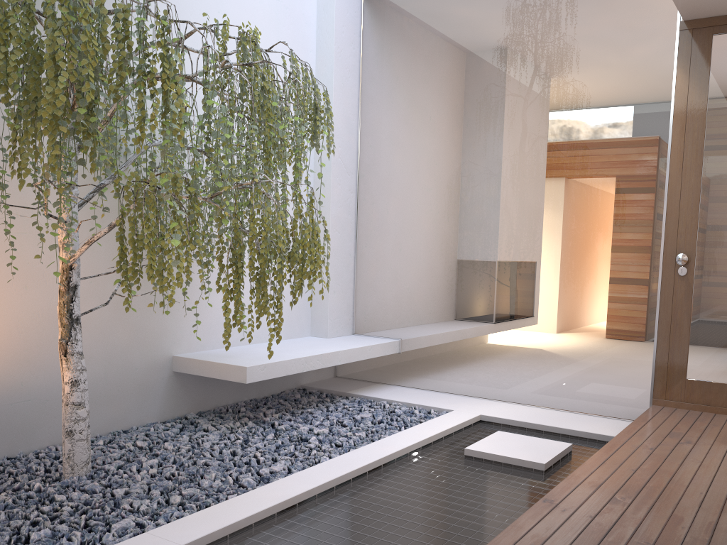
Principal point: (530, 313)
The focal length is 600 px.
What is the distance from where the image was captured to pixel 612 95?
3.98 meters

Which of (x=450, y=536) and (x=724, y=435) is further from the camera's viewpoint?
(x=724, y=435)

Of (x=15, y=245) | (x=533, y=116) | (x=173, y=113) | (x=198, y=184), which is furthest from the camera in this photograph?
(x=533, y=116)

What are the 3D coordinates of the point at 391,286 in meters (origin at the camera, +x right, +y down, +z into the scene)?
(-1.15, -0.22, 4.87)

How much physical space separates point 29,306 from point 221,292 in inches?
43.8

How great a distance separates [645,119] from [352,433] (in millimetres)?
2710

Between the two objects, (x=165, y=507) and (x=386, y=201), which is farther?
(x=386, y=201)

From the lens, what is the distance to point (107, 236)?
3.43 meters

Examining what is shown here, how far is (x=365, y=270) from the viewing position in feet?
16.3

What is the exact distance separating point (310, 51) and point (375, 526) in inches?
149

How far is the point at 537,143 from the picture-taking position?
4.24 m

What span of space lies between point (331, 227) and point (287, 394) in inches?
52.9

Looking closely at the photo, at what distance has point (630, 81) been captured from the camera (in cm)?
393

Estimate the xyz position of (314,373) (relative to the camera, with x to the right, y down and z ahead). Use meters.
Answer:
(-1.80, 0.50, 4.96)

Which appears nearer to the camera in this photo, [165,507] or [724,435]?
[165,507]

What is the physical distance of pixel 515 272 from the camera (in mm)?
4375

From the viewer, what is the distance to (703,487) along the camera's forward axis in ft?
8.34

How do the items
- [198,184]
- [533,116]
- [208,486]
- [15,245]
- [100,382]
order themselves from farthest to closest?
[533,116]
[100,382]
[15,245]
[208,486]
[198,184]

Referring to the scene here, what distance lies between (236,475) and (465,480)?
1121 millimetres

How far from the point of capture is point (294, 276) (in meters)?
2.93

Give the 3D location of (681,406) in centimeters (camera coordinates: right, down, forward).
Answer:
(99, 61, 389)

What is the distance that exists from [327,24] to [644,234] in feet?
9.81

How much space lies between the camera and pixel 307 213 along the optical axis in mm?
2709
